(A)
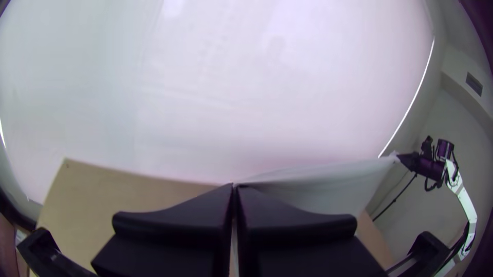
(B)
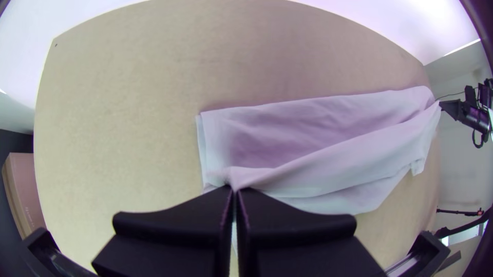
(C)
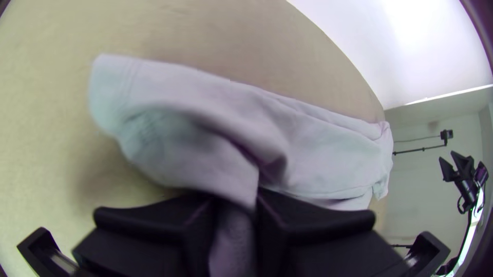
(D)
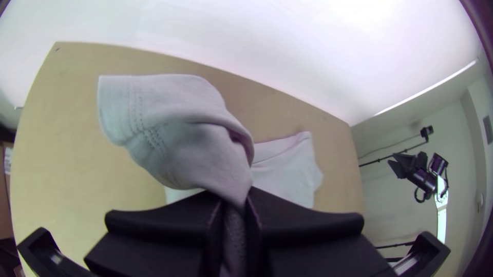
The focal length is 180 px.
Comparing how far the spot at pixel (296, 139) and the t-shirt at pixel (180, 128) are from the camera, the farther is the spot at pixel (296, 139).
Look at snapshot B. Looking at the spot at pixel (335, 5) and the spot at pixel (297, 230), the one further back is the spot at pixel (335, 5).
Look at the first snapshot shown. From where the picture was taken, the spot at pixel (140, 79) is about 11 in away.
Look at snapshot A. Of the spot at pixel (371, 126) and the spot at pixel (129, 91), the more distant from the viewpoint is the spot at pixel (371, 126).
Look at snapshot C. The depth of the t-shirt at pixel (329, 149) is 7 in.
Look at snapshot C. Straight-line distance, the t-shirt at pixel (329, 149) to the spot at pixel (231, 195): 5 in.
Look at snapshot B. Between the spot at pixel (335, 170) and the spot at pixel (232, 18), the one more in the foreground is the spot at pixel (335, 170).
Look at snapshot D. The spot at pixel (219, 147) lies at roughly 4 in from the camera.
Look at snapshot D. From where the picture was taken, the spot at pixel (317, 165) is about 20 in away.
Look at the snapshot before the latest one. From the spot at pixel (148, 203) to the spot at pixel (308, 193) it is 5 in.
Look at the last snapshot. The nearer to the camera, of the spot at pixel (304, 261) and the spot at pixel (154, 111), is the spot at pixel (304, 261).
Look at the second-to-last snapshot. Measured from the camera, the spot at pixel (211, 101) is 4 in away.
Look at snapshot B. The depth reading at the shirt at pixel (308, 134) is 8 in.
